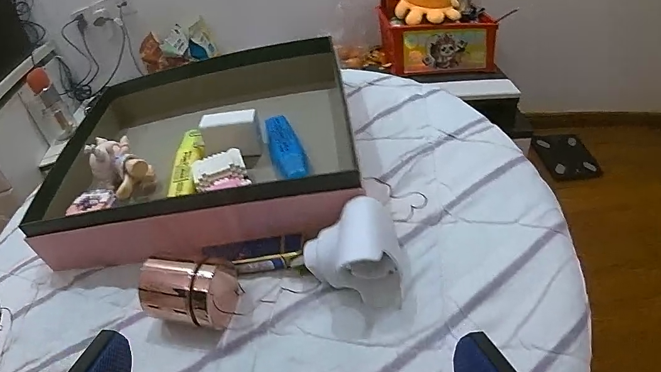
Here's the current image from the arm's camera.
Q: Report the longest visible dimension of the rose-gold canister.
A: approximately 6.5cm
